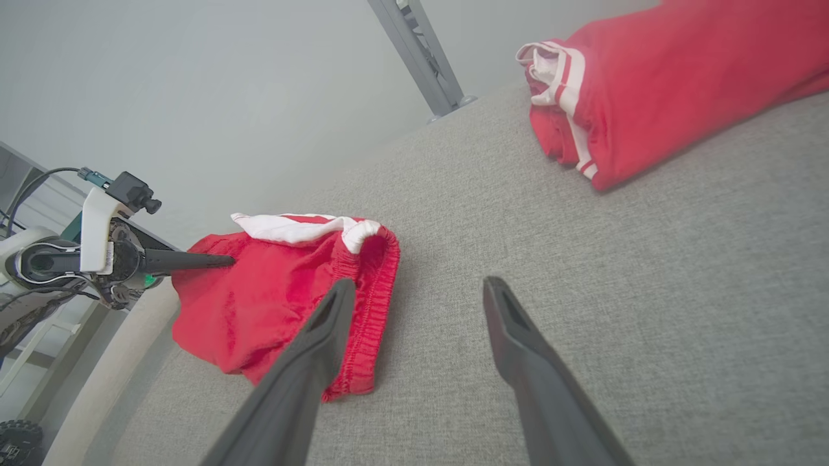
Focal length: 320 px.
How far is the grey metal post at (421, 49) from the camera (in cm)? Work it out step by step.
Actual size ≈ 6.9 cm
Opposite edges: (402, 60), (439, 40)
Apparent size = √((439 − 402)² + (60 − 40)²) = 42 px
Distance from the camera = focal length × actual size / apparent size = 320 × 6.9 / 42 = 52.6 cm
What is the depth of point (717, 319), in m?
0.111
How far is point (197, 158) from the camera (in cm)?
72.7
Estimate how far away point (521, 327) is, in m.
0.080
